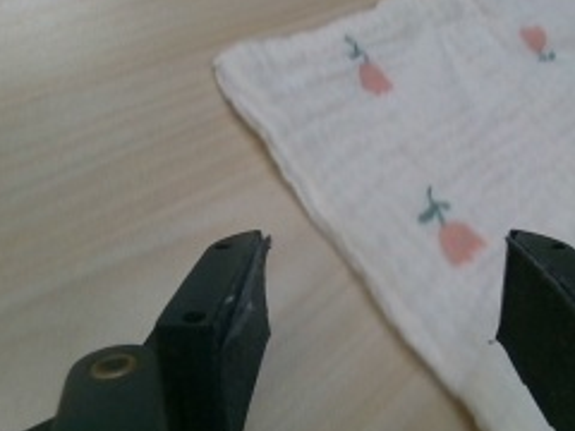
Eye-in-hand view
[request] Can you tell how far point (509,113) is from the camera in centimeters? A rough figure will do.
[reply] 22 cm.
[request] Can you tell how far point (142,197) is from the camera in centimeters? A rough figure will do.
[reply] 16 cm.
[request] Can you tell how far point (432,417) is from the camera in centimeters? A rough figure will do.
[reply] 14 cm.
